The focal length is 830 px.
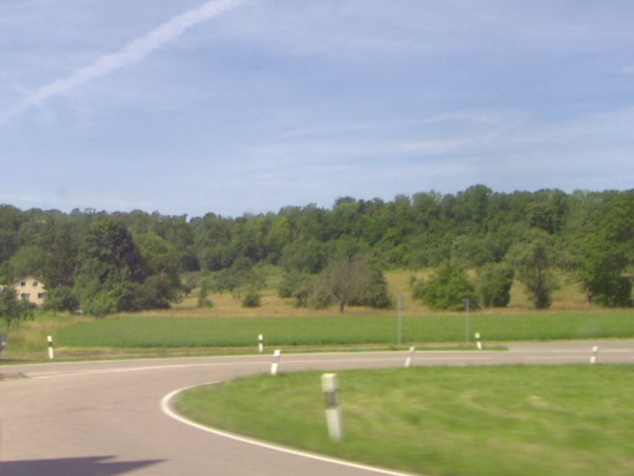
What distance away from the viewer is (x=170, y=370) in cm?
3110

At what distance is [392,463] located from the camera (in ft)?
33.9

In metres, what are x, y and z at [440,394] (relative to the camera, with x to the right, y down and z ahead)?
(3.35, 4.23, 24.34)

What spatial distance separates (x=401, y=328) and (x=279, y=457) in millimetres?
70062

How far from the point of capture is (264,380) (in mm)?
27566

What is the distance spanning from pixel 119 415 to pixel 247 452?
5282 millimetres

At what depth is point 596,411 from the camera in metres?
21.5

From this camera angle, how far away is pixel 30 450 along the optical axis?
10488 mm

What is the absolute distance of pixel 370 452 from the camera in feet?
35.5

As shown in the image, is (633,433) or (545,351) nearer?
(633,433)

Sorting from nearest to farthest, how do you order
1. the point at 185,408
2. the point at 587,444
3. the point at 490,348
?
the point at 587,444 → the point at 185,408 → the point at 490,348

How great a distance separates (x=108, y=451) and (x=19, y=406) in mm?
6698

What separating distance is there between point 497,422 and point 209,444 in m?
7.61

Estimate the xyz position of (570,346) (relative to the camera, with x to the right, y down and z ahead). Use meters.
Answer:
(16.29, 7.11, 59.70)

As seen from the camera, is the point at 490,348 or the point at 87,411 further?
the point at 490,348

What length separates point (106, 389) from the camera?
22.1 m

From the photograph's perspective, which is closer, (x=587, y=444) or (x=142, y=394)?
(x=587, y=444)

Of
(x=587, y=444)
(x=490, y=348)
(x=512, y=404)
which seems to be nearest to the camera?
(x=587, y=444)

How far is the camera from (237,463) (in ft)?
33.0

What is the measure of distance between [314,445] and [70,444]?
136 inches

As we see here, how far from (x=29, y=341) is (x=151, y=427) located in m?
58.1

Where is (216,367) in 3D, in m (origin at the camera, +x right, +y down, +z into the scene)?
(-4.01, 4.99, 33.19)

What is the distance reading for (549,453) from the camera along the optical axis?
43.1 feet
